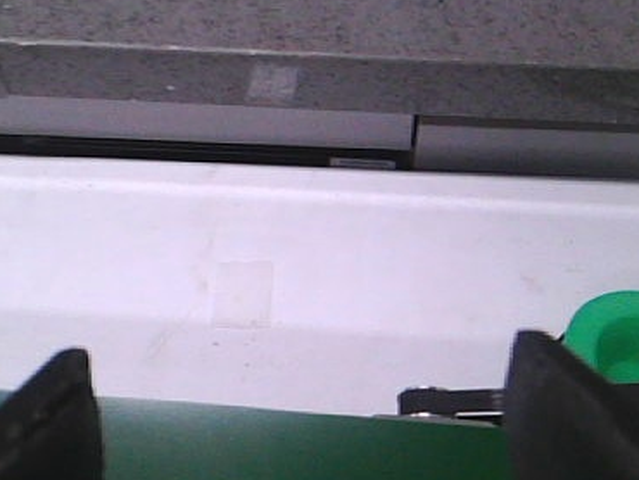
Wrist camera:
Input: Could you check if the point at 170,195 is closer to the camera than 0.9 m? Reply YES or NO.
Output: YES
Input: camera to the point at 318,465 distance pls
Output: 0.325 m
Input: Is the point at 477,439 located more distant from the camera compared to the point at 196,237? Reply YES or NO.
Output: NO
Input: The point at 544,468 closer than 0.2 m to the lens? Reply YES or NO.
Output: YES
